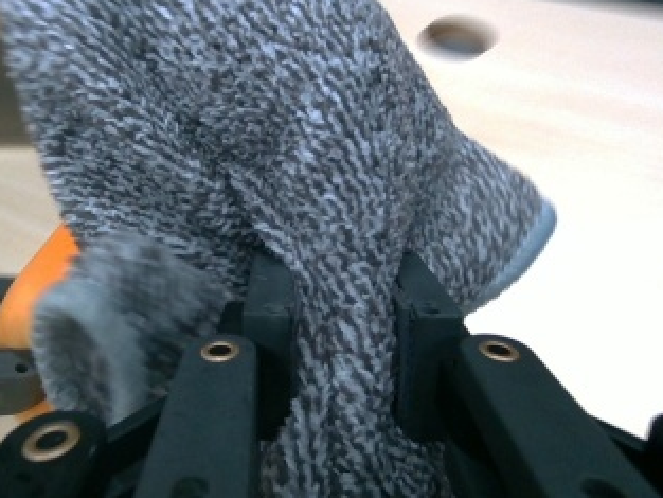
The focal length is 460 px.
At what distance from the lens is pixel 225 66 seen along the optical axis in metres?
0.08

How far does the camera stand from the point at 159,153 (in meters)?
0.08

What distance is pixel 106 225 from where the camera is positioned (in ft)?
0.27

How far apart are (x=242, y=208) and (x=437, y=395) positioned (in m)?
0.05

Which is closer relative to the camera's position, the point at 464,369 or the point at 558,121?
the point at 464,369

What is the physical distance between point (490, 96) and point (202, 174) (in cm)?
27.3

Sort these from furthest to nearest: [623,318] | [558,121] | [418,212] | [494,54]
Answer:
[494,54], [558,121], [623,318], [418,212]

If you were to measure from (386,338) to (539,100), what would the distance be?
281 millimetres

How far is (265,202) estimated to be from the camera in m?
0.09

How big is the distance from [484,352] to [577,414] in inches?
0.60

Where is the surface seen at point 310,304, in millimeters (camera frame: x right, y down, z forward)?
(-4, 10, 83)

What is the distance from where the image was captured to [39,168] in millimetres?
260

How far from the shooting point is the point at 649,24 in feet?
1.19

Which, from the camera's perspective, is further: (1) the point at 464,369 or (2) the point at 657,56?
(2) the point at 657,56

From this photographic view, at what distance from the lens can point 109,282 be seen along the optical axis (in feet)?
0.26

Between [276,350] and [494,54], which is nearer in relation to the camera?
[276,350]

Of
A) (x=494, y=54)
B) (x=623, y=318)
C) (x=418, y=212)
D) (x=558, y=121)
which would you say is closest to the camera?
(x=418, y=212)

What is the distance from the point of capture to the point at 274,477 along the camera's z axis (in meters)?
0.07

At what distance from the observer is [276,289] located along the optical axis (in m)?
0.08

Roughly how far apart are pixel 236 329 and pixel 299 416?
18mm

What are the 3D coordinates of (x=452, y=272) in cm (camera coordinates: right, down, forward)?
(2.8, 0.5, 11.0)

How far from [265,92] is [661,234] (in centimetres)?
25.0

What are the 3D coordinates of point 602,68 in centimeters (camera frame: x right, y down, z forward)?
(18.4, -12.3, 32.9)
